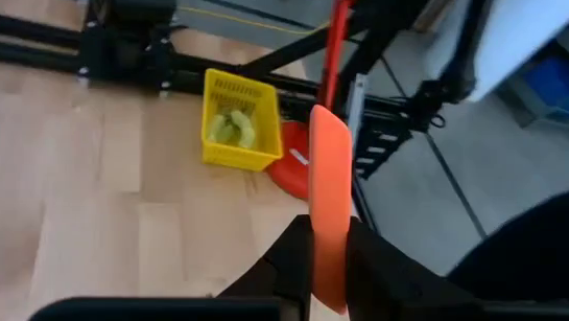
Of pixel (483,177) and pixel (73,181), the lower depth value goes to pixel (73,181).
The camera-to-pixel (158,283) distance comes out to 14.4 inches.
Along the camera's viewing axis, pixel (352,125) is 24.4 inches out.
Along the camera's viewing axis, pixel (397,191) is 81.7 inches out.
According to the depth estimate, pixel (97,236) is 14.6 inches from the camera.
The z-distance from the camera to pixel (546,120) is 149.5 inches.
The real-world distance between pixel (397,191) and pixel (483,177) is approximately 40.9 inches.
